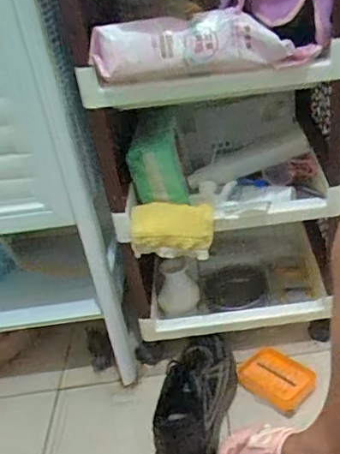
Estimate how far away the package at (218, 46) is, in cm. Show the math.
Edge pixels: (96, 71), (320, 47)
Real span ~ 25.9 cm
Apparent span = sqrt((320 - 96)**2 + (71 - 47)**2) = 225 px
Focal length ~ 520 px
Distance from the camera = focal length * real span / apparent span = 520 * 25.9 / 225 = 59.9 cm
